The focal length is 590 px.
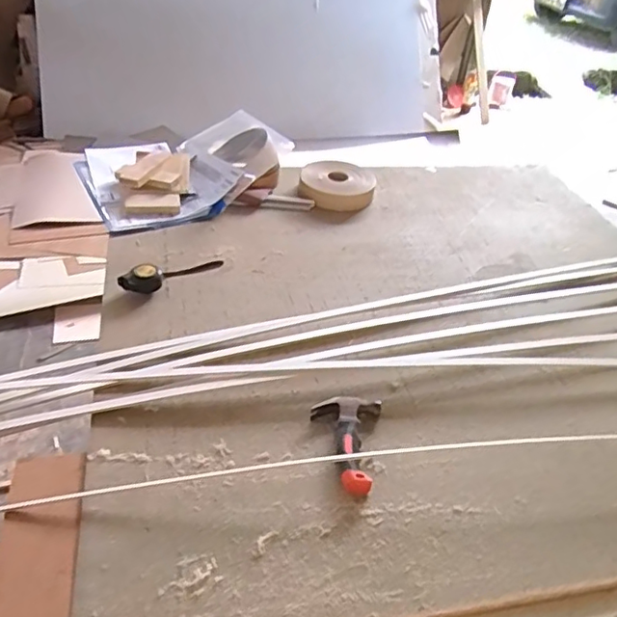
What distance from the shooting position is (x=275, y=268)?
3.914 feet

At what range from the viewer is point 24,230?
2558 mm

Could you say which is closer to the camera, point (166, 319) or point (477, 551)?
point (477, 551)

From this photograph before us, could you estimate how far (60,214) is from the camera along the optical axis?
8.587 feet

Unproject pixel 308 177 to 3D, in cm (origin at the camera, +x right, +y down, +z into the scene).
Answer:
(-0.1, -32.7, 147.2)

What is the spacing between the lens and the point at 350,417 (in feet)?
2.81

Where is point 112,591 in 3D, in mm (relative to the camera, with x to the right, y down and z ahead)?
(-216, 311, 648)

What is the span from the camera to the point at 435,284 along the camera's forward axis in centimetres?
118.7

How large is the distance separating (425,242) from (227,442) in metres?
0.72

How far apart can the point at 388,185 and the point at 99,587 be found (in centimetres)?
116.8

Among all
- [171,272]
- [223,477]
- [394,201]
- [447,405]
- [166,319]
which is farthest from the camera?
[394,201]

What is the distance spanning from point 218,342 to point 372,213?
62.9 cm

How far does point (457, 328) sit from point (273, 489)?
0.47 metres

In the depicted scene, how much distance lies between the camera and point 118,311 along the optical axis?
1027 millimetres

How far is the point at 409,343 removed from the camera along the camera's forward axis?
1.01m

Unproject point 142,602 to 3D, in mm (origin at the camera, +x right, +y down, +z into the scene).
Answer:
(-181, 319, 639)

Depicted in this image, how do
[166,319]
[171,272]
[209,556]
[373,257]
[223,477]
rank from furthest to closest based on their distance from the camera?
[373,257]
[171,272]
[166,319]
[223,477]
[209,556]

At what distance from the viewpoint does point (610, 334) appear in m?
1.11

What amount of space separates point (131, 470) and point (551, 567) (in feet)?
1.79

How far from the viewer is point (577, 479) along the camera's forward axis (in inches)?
32.36

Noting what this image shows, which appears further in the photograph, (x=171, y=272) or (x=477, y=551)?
(x=171, y=272)

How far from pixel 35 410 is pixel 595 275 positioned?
44.70 inches
